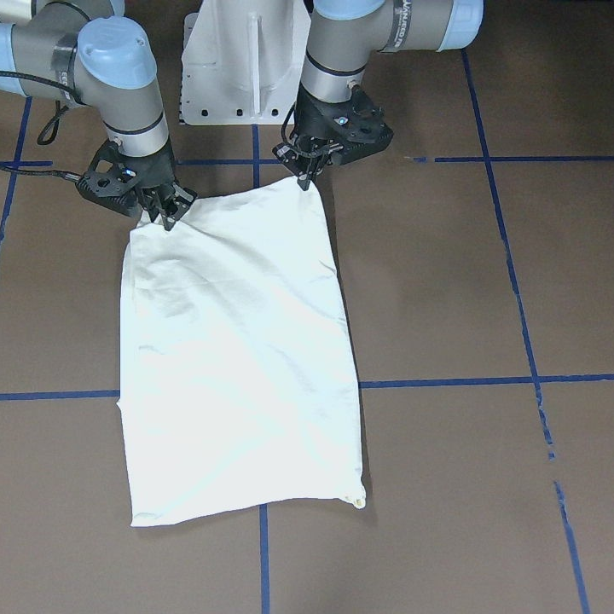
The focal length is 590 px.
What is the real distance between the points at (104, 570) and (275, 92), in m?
0.795
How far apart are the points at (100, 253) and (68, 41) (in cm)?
34.0
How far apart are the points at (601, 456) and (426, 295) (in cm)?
32.9
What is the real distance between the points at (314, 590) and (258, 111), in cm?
75.1
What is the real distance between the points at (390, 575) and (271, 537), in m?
0.157
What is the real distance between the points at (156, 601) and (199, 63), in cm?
86.8
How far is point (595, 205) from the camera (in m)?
0.994
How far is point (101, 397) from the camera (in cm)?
81.6
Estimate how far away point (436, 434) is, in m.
0.814
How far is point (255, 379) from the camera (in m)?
0.819
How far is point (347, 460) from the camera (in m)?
0.752
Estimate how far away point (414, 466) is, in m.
0.794
